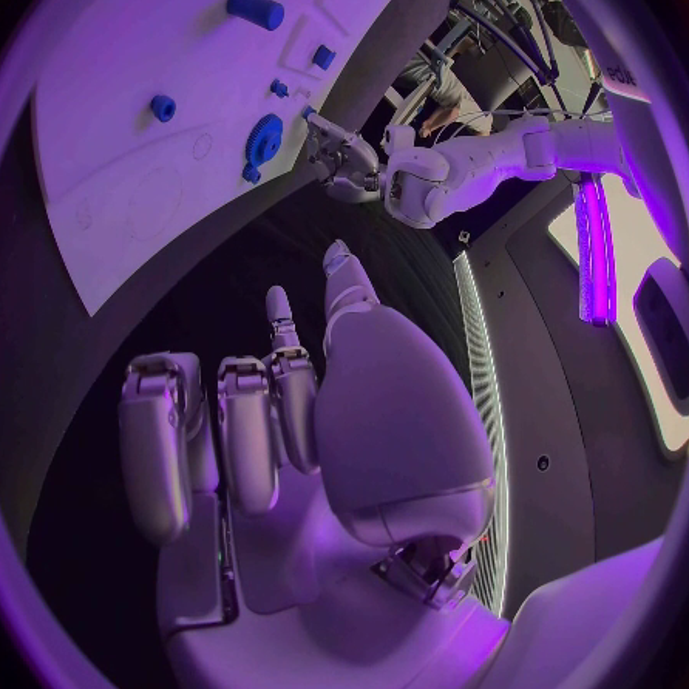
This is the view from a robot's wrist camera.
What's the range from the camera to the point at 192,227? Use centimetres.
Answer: It's 21.3cm away.
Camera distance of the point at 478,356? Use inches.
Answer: About 66.4in.
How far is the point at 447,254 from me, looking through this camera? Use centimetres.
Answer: Close to 275.1cm.
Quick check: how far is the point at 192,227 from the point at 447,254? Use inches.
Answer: Just about 126.1in.
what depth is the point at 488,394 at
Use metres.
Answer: Looks like 1.408m.
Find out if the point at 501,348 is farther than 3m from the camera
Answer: no
